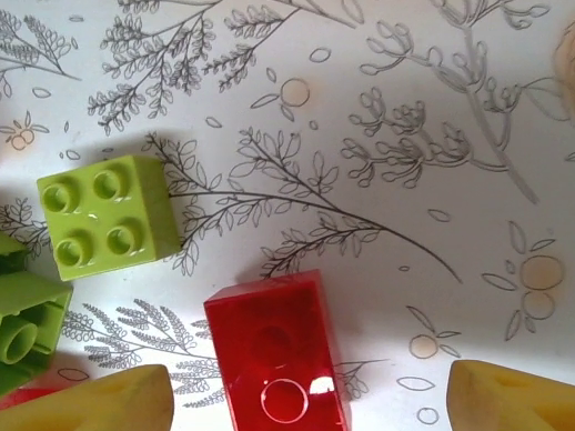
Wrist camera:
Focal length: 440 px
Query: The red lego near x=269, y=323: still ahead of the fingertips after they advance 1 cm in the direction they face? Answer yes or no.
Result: yes
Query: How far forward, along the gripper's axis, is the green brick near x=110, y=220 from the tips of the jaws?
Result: approx. 4.3 cm
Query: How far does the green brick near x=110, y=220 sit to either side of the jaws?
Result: left by 5.7 cm
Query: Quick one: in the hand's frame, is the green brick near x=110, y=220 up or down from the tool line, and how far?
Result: up by 1.8 cm
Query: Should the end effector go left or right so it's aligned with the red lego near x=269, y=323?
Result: left
